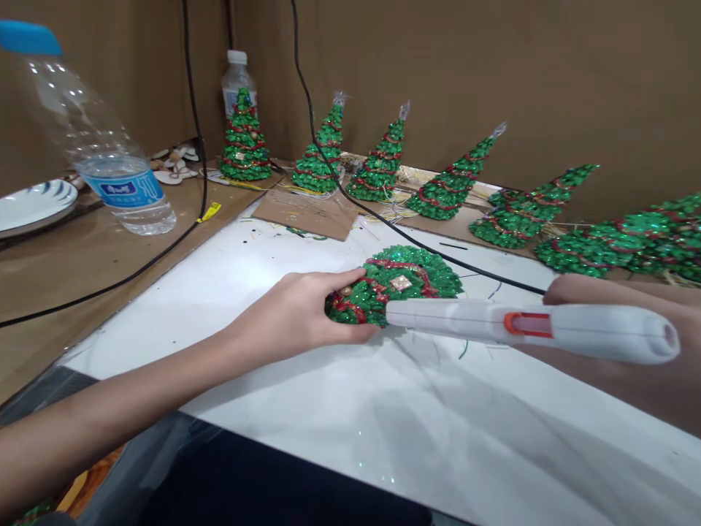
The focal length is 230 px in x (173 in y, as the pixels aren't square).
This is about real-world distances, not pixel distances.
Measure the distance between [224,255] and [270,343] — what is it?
7.64 inches

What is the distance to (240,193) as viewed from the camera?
37.6 cm

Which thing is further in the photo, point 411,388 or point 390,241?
point 390,241

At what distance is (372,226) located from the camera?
42.1cm

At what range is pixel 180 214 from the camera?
0.991 ft

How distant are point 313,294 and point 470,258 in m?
0.329

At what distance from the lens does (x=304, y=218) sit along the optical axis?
14.89 inches

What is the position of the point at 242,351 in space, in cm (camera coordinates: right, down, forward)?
(-6.9, 7.5, 13.7)

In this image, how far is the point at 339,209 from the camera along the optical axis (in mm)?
419

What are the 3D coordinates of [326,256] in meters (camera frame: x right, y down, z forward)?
(-0.035, -0.012, 0.330)

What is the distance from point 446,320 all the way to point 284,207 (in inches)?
13.58

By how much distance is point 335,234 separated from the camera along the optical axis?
0.371 metres

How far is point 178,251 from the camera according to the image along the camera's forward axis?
259 millimetres

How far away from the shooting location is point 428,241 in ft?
1.410

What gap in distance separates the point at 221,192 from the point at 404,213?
340 millimetres

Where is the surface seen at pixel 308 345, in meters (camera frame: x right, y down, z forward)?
(-0.030, 0.075, 0.156)

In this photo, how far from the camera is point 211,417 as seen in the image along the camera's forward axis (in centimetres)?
16.0

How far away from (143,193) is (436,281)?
1.050 ft

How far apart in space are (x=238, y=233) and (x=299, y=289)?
219 mm

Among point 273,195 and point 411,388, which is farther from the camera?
point 273,195
